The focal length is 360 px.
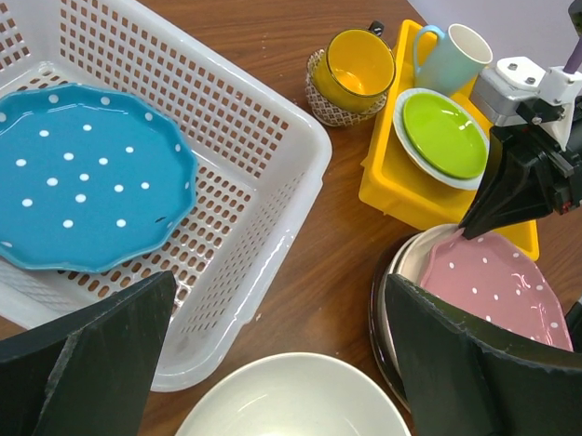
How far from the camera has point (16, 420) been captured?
0.065m

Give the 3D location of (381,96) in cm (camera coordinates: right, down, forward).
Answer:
(10.9, -14.6, 43.4)

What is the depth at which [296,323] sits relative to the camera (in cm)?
36.1

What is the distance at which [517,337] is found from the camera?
0.082 m

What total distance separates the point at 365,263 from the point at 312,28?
1.351ft

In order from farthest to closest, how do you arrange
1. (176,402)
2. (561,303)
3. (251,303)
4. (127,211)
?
(561,303) → (127,211) → (176,402) → (251,303)

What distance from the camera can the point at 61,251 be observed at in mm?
303

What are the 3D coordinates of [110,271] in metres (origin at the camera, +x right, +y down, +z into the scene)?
(-0.158, 0.047, 0.319)

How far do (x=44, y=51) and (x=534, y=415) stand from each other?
48.5cm

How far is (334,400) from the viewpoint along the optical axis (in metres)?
0.284

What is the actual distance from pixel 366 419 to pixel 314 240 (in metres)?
0.191

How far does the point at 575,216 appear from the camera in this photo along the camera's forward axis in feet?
2.074

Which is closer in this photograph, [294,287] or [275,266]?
[275,266]

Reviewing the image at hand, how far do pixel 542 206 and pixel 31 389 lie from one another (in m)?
0.387

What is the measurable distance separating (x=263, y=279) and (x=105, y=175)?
0.198 m

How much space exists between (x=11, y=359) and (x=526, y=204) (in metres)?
0.378

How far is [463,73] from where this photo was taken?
1.825ft

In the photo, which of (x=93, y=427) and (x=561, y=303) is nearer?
(x=93, y=427)

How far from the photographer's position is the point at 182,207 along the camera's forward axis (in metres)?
0.351

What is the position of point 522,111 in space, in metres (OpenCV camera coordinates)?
(0.164, -0.076, 0.252)

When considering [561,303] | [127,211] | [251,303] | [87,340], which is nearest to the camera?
[87,340]

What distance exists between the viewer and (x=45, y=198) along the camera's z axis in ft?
1.047

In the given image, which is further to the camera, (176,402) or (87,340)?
(176,402)
